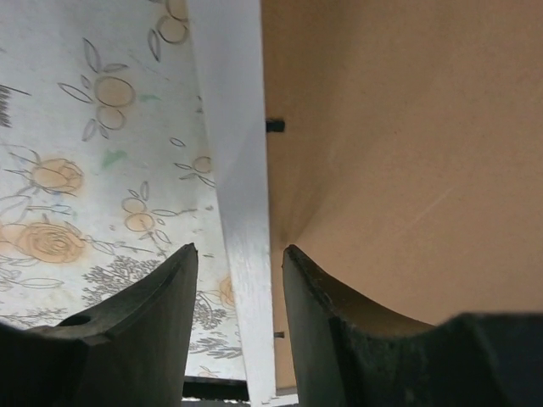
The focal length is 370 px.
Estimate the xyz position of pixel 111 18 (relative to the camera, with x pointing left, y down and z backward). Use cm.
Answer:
(4.8, -5.6, -10.7)

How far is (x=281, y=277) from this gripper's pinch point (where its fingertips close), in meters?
0.03

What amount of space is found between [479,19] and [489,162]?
0.06 metres

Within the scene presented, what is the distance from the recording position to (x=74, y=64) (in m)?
0.11

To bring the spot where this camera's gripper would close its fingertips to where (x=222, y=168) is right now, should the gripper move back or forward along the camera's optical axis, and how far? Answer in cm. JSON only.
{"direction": "back", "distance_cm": 2.8}

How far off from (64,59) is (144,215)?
7.0 cm

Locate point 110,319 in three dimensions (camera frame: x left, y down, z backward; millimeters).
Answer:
(33, 24, -73)

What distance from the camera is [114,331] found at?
63 mm

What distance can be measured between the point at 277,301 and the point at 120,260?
80 millimetres

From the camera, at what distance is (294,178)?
140 millimetres

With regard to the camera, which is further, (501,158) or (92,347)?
(501,158)

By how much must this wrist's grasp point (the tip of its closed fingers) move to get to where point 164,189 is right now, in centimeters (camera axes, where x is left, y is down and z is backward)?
(3.2, -2.6, -0.3)

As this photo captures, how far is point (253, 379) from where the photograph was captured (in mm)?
223

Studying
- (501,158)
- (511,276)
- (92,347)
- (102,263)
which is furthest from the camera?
(511,276)

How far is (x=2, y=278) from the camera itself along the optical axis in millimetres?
167

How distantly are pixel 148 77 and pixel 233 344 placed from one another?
0.18 meters

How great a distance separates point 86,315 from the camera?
76mm

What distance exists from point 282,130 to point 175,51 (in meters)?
0.04

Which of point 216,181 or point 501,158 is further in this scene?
point 501,158

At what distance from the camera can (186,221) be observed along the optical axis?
0.17 metres

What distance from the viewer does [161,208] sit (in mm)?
157

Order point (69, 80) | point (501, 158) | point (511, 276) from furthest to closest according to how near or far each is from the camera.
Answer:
point (511, 276), point (501, 158), point (69, 80)

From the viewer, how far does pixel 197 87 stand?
126mm

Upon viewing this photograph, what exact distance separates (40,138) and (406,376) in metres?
0.14

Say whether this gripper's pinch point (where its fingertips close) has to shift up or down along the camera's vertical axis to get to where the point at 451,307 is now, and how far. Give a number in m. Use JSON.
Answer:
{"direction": "down", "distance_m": 0.038}

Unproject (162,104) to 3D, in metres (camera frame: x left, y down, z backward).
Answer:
(0.039, -0.035, -0.128)

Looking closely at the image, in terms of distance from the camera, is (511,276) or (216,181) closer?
(216,181)
